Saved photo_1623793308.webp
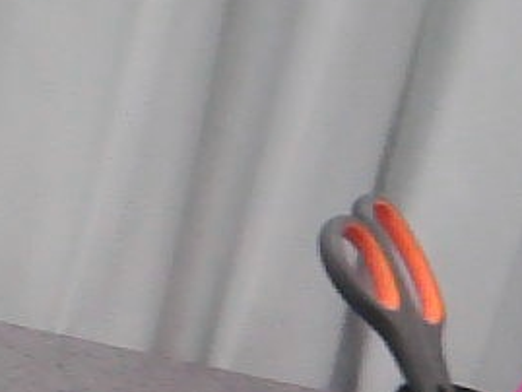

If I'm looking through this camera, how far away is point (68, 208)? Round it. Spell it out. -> Sixty-one centimetres
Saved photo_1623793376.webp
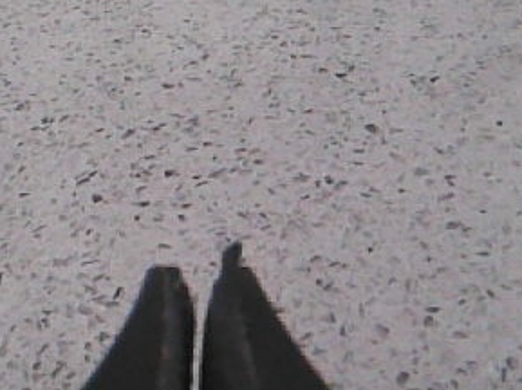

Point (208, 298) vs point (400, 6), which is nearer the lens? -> Point (208, 298)
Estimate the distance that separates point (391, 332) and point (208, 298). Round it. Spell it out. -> Seven centimetres
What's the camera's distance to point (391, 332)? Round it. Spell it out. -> Seventeen centimetres
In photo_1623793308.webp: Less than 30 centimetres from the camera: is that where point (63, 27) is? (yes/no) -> No
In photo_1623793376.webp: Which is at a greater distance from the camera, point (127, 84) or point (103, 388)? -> Point (127, 84)
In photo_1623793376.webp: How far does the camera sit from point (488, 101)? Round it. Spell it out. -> Twenty-two centimetres
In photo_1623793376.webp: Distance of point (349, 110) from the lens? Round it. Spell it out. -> Twenty-two centimetres
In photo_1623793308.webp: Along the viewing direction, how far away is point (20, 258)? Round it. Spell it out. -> Sixty-two centimetres
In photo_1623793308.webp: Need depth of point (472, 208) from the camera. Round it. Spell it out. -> Sixty-six centimetres
